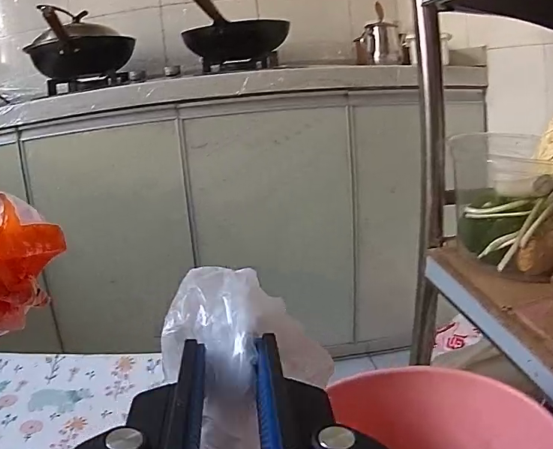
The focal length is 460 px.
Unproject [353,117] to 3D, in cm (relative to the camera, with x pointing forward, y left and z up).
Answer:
(107.8, -18.5, 25.5)

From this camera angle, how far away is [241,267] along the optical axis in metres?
1.145

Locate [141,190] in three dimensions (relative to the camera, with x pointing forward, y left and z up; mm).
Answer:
(1062, 318, 81)

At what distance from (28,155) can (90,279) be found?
353mm

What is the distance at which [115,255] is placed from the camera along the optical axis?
3.592 feet

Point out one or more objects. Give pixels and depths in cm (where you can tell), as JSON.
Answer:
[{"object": "crumpled clear plastic bag", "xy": [226, 322]}, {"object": "pink bucket", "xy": [465, 427], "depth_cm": 35.3}]

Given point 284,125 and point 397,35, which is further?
point 397,35

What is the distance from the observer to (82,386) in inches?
16.65

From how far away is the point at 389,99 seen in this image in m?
1.076

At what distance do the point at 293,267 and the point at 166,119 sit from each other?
478mm

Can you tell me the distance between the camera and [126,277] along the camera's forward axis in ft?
3.657

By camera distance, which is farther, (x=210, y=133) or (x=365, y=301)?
(x=365, y=301)

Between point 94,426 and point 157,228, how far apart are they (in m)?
0.753

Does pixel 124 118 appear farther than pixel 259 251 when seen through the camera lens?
No

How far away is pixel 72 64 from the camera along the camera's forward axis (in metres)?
1.133

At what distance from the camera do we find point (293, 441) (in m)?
0.077

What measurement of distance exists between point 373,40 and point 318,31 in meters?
0.325

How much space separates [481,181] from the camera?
1.703 feet
